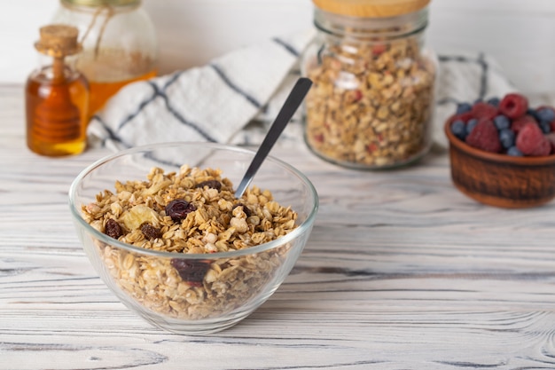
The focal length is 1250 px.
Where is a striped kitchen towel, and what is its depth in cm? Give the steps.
Location: (255, 98)
Opposite edges: (92, 119), (500, 73)
Size in pixels = √((500 − 92)² + (119 − 73)²) = 411 px
True size ≈ 33.2 cm
Distance = focal length × true size / size in pixels = 1250 × 33.2 / 411 = 101.0 cm
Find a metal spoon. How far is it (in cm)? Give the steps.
Location: (276, 130)
Opposite edges: (236, 197), (307, 78)
Size in pixels = √((307 − 236)² + (197 − 78)²) = 139 px
True size ≈ 9.0 cm
Distance = focal length × true size / size in pixels = 1250 × 9.0 / 139 = 80.9 cm
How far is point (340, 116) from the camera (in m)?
0.93
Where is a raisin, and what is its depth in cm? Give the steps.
Location: (191, 270)
Opposite edges: (170, 263), (205, 274)
Size in pixels = √((205 − 170)² + (274 − 263)²) = 37 px
True size ≈ 2.1 cm
Distance = focal length × true size / size in pixels = 1250 × 2.1 / 37 = 70.9 cm
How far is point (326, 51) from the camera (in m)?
0.95
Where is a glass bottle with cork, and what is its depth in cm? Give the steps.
Location: (57, 96)
Opposite edges: (56, 155), (58, 25)
Size in pixels = √((58 − 56)² + (155 − 25)²) = 130 px
True size ≈ 9.8 cm
Distance = focal length × true size / size in pixels = 1250 × 9.8 / 130 = 94.2 cm
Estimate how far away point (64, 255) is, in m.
0.83
